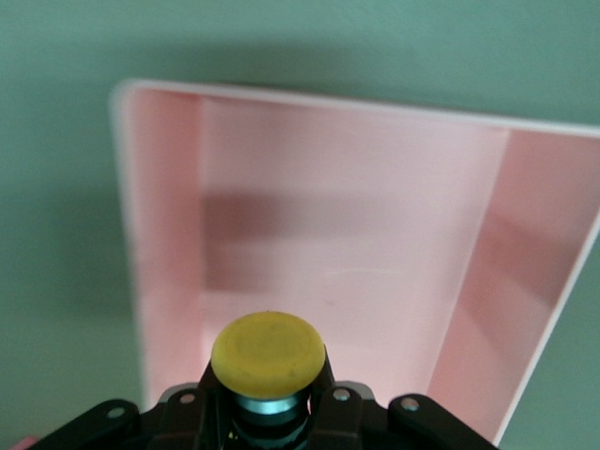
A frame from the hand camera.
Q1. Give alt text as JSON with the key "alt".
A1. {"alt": "View from above a black gripper with a yellow round tip, over a pink bin on a green surface"}

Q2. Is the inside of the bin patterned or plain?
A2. It is mostly plain and smooth, with soft shadows across it.

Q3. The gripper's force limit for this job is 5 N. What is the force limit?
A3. The gripper's force limit is 5 N.

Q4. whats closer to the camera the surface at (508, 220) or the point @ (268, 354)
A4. The point @ (268, 354)

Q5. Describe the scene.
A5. A pale pink, open bin with a light rim sits on a green surface, seen from above. At the bottom edge is a black gripper mechanism with a round yellow piece in the middle. Soft shadows fall across the bin and the surface.

